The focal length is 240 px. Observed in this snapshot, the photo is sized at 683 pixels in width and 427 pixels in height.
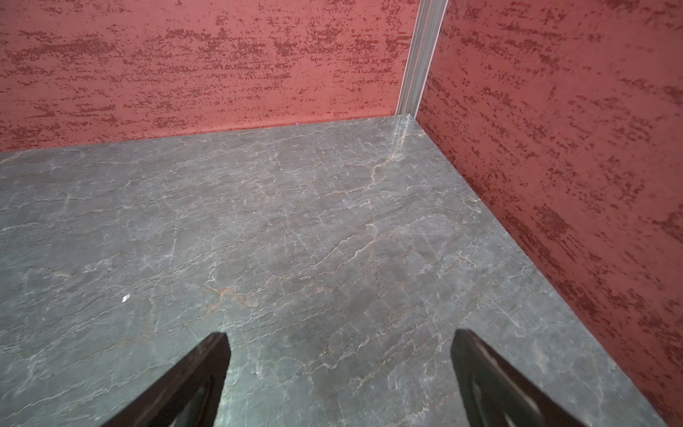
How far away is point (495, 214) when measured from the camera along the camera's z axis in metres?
0.375

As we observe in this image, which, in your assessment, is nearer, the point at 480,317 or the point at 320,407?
the point at 320,407

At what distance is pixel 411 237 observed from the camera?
0.308m

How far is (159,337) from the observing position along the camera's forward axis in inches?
8.67

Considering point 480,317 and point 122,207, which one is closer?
point 480,317

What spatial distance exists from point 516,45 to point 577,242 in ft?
0.784

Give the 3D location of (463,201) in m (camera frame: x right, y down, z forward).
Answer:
(0.187, -0.012, 0.355)

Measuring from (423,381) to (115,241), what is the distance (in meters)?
0.361

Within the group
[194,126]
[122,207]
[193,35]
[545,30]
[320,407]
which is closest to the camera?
[320,407]

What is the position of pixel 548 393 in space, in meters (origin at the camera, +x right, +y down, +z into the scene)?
(0.183, 0.149, 0.208)

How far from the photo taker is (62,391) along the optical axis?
0.629ft

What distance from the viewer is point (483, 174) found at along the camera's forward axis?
384 millimetres

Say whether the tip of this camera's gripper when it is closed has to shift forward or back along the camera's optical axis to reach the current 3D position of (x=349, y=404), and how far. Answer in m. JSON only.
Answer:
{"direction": "forward", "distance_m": 0.100}

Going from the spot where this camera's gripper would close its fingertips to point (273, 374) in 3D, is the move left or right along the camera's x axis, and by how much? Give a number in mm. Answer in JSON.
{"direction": "left", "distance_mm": 56}

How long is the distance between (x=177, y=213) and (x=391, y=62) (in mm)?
449

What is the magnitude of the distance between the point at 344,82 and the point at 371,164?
7.27 inches

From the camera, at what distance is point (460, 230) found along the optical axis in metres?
0.318

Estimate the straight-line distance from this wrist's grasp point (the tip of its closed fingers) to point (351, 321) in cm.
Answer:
15.3

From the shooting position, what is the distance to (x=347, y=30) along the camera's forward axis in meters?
0.420

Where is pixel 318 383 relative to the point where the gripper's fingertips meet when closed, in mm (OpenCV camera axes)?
(-17, 87, 109)

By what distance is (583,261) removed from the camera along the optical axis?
271 millimetres

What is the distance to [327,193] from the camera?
1.148 ft

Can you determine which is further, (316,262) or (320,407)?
(316,262)

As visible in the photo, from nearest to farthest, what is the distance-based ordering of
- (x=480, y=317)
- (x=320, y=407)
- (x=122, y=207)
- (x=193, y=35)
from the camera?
(x=320, y=407), (x=480, y=317), (x=122, y=207), (x=193, y=35)

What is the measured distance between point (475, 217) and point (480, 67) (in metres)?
0.214

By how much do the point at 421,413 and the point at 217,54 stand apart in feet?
1.669

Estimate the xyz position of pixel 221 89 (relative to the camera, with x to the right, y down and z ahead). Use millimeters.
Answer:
(-204, -197, 422)
